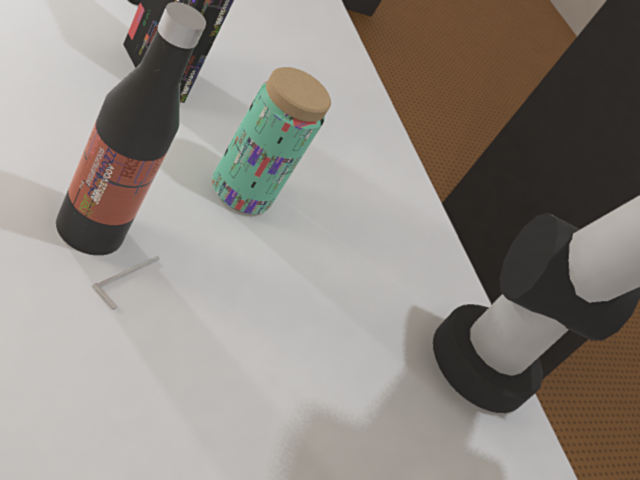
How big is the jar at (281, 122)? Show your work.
Physical size ≈ 15.0 cm
Edges: (235, 208), (308, 74)
Apparent size = sqrt((308 - 235)^2 + (208 - 74)^2) = 153 px
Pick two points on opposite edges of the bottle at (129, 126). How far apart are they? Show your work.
Physical size ≈ 5.7 cm
Edges: (100, 112), (169, 145)
Apparent size = sqrt((169 - 100)^2 + (145 - 112)^2) = 76 px
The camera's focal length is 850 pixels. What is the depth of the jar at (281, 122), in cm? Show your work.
Depth = focal length * physical size / apparent size = 850 * 15.0 / 153 = 83.3 cm
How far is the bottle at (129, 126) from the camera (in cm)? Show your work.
Depth = focal length * physical size / apparent size = 850 * 5.7 / 76 = 63.8 cm
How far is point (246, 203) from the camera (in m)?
0.838
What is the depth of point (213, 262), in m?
0.787
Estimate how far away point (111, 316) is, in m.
0.690
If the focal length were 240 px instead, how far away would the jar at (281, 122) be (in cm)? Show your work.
Depth = focal length * physical size / apparent size = 240 * 15.0 / 153 = 23.5 cm
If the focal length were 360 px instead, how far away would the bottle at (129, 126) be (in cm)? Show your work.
Depth = focal length * physical size / apparent size = 360 * 5.7 / 76 = 27.0 cm
